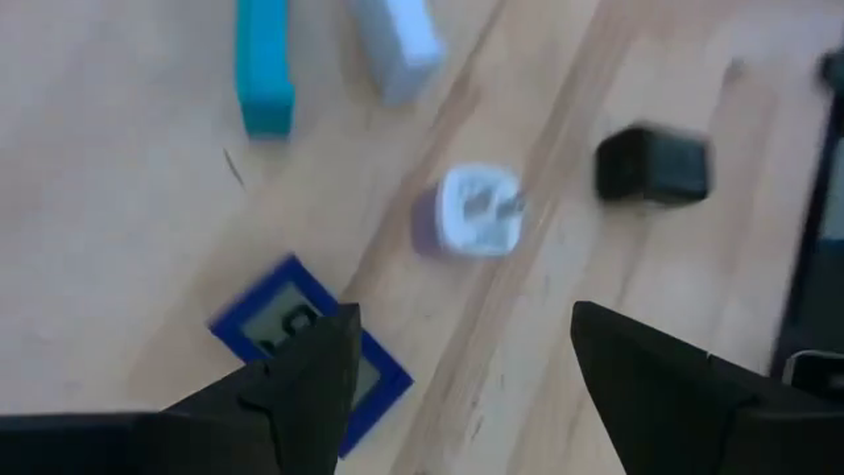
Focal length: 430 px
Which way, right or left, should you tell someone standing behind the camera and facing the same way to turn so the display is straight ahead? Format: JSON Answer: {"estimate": "left"}
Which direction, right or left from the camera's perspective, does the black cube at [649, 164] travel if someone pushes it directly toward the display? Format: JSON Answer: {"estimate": "left"}
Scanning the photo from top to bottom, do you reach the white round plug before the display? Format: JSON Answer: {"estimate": "yes"}
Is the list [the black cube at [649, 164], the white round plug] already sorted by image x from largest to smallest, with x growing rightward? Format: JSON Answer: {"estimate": "yes"}
